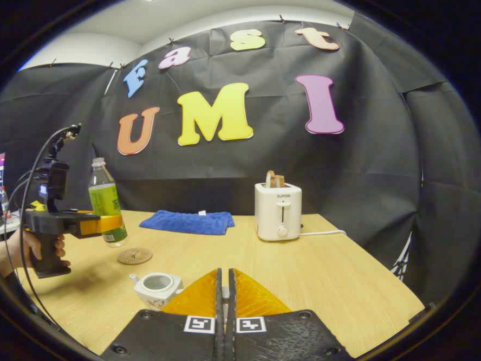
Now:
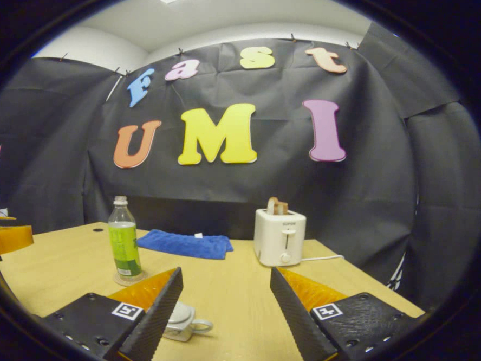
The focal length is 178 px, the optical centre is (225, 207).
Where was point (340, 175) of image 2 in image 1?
[340, 149]
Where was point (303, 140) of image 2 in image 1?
[298, 114]
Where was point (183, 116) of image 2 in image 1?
[179, 100]
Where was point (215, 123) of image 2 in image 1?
[211, 104]
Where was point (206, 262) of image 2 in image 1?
[206, 237]
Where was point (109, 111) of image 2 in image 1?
[108, 103]
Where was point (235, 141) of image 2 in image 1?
[231, 118]
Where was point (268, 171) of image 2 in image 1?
[266, 145]
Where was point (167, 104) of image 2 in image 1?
[163, 91]
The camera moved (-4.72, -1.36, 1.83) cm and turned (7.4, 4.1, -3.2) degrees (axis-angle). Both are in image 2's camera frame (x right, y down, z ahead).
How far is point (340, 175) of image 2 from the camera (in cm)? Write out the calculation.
Same point in image 1: (340, 149)
Lens distortion: too large to triangulate
Depth ~ 62.2 cm
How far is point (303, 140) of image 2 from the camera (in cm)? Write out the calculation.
Same point in image 1: (298, 114)
Lens distortion: too large to triangulate
Depth ~ 63.6 cm
